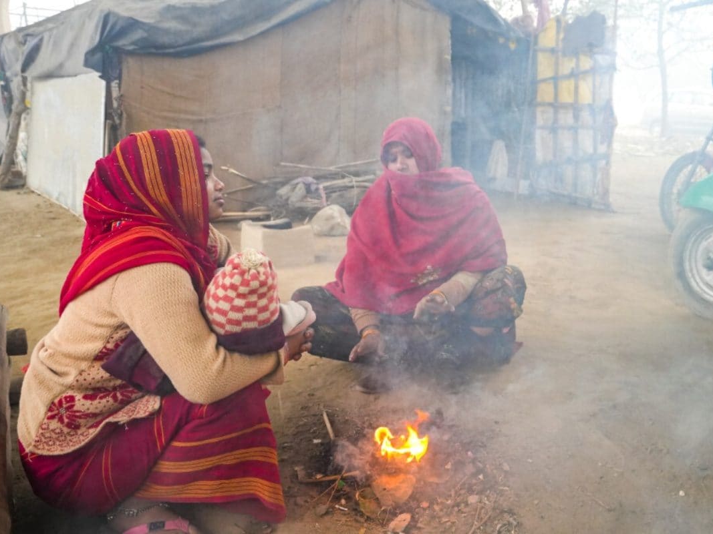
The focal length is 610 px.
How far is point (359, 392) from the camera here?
3163 mm

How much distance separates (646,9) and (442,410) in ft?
50.2

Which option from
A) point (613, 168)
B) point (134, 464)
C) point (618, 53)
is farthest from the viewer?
point (613, 168)

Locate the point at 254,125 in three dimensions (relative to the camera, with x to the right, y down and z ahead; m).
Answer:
(-1.31, -1.82, 7.80)

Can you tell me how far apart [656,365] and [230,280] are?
9.08ft

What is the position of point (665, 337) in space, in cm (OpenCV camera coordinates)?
(199, 45, 397)

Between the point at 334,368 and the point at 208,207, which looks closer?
the point at 208,207

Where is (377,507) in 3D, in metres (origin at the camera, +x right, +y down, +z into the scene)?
(0.08, 0.89, 2.26)

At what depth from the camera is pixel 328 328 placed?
321 cm

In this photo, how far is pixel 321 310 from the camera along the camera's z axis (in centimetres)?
327

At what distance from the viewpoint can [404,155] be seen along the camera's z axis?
3261 mm

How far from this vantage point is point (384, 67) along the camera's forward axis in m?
8.37

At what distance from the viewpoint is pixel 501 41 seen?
907 centimetres

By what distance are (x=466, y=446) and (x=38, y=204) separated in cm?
846

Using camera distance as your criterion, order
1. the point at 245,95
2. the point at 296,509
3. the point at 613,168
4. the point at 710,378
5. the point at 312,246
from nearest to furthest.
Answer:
the point at 296,509 < the point at 710,378 < the point at 312,246 < the point at 245,95 < the point at 613,168

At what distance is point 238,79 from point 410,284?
526cm

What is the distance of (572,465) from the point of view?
8.19 feet

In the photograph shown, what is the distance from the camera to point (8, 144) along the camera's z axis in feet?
34.9

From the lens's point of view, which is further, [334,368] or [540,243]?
[540,243]

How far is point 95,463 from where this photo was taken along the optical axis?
1.87 m

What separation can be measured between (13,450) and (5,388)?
37 centimetres

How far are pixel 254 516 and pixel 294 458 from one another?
528 millimetres

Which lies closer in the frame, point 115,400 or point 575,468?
point 115,400
